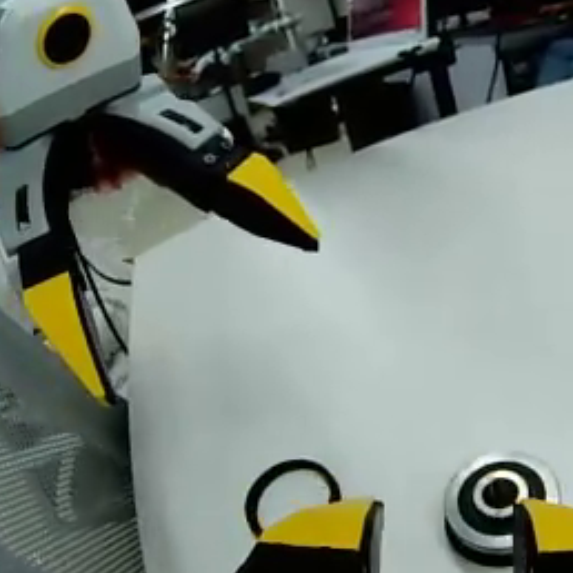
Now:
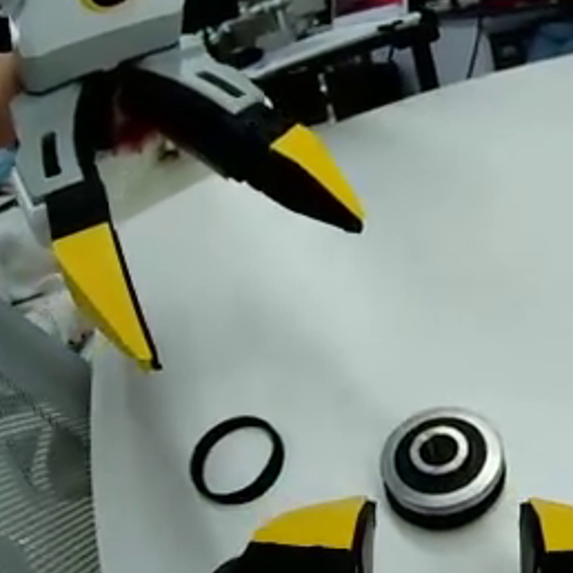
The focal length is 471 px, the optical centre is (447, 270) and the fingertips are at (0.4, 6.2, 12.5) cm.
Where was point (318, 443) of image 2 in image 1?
[371, 481]
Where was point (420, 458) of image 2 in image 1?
[483, 501]
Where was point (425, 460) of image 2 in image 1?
[487, 503]
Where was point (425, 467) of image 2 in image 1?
[488, 510]
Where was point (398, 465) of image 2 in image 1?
[462, 506]
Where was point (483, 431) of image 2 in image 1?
[541, 475]
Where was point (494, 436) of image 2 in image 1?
[551, 477]
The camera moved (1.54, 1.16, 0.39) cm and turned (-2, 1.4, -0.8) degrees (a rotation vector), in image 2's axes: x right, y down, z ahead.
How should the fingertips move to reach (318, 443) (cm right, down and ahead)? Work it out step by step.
In image 1: (371, 481)
Lens distortion: large, but it mostly cancels out here
Corrected for the turn = (371, 481) rotated by (2, -1.4, 0.8) degrees = (358, 461)
Parallax in x = 358 - 318 = 40 px
Pixels from centre = 358 - 447 = -89 px
Depth = (focal length · move right - pixels from centre · move ahead) / parallax = (471 · 1.54 - (-89) · 0.39) / 40 = (725.34 - (-34.71)) / 40 = 760.05 / 40 = 19.0 cm
Right of the camera ≈ -5.6 cm
Down from the camera ≈ 7.5 cm
Offset = (right, down, depth) - fingertips = (-5.6, 7.5, 19.0) - (0.4, 6.2, 12.5) = (-6.0, 1.3, 6.5) cm
Between the fingers? no
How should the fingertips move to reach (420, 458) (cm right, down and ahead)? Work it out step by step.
In image 1: (483, 501)
Lens distortion: too large to triangulate
Estimated depth ≈ 14.7 cm
Right of the camera ≈ -0.9 cm
Down from the camera ≈ 6.2 cm
Offset = (right, down, depth) - fingertips = (-0.9, 6.2, 14.7) - (0.4, 6.2, 12.5) = (-1.3, 0.0, 2.2) cm
Between the fingers? no
